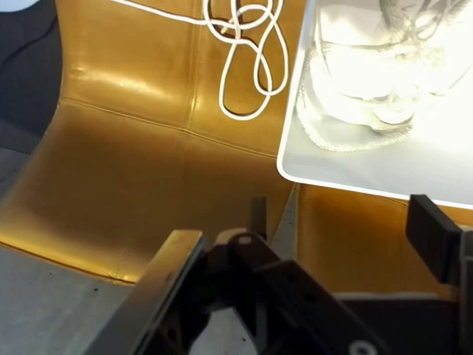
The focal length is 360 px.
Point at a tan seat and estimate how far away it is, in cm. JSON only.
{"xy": [147, 166], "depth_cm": 56.5}
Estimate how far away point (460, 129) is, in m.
0.570
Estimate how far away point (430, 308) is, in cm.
9.0
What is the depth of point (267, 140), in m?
0.604
